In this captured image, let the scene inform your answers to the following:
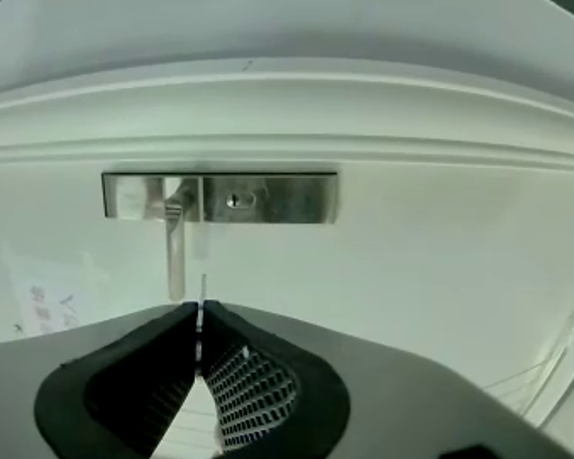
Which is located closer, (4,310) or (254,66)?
(254,66)

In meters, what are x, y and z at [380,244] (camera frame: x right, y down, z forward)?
(0.131, 0.023, 0.381)

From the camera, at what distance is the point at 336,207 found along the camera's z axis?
353 millimetres

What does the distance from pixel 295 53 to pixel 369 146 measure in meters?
0.14

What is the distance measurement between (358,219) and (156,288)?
0.31m

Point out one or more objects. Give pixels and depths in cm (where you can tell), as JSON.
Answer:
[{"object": "lock plate", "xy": [224, 197], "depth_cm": 32.3}, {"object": "key", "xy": [200, 310]}]

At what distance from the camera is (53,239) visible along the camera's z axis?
1.043 ft

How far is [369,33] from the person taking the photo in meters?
0.25

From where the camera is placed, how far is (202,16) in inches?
8.57

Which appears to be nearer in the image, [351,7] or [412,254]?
[351,7]

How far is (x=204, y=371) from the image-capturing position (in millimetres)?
108

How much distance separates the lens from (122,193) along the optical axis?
305 millimetres

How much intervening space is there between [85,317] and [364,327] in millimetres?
485

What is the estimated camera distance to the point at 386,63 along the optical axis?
248 mm

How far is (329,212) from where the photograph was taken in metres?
0.35

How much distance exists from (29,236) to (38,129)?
8.65 inches

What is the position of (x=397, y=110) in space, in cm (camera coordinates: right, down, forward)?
(12.9, -12.4, 27.6)

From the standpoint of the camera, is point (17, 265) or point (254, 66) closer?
point (254, 66)
